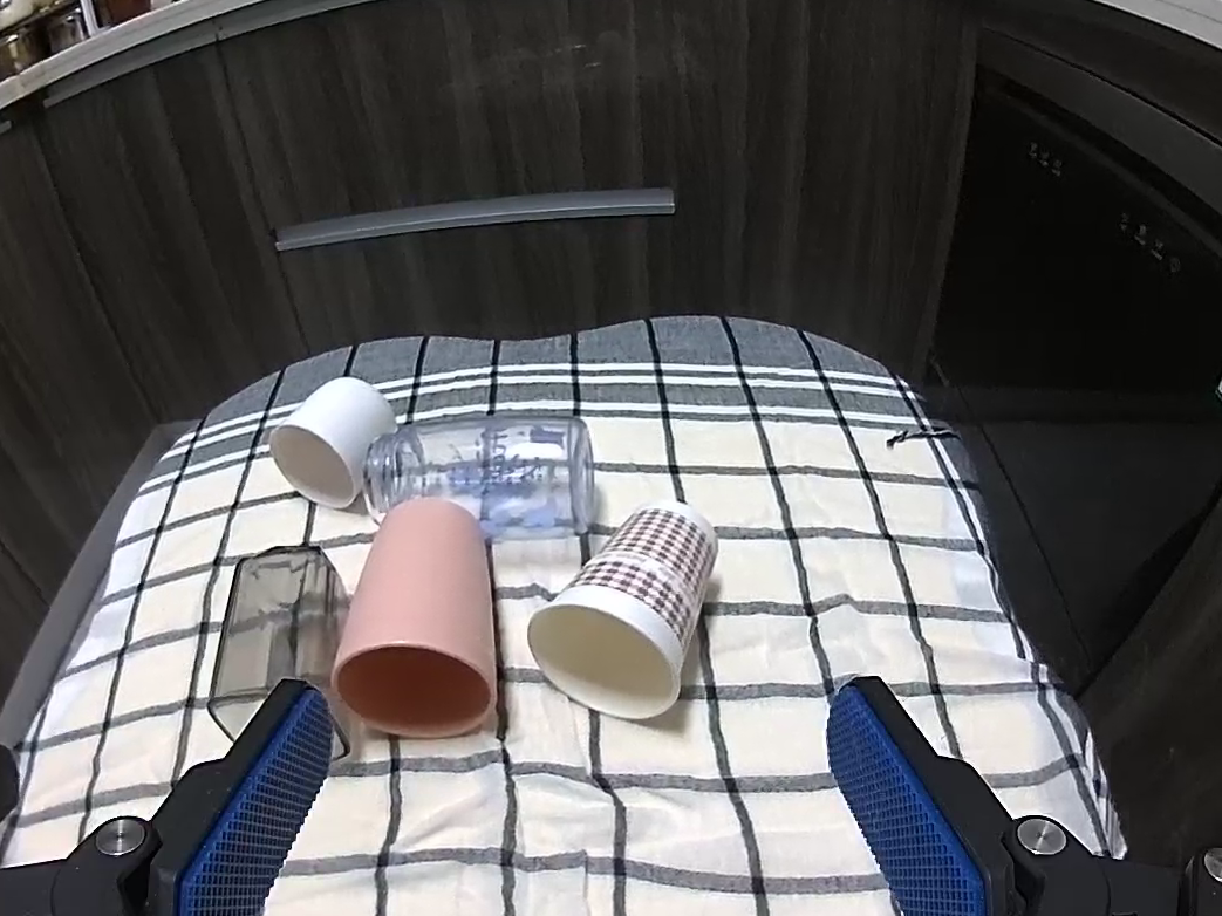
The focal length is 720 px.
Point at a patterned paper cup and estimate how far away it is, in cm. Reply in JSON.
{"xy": [609, 642], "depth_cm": 31.0}
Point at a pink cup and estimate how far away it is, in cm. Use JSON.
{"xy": [414, 669], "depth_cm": 34.1}
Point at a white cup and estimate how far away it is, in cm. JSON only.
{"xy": [322, 446], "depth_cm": 42.0}
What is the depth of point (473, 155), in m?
0.898
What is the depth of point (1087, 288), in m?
0.578
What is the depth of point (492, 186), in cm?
93.1
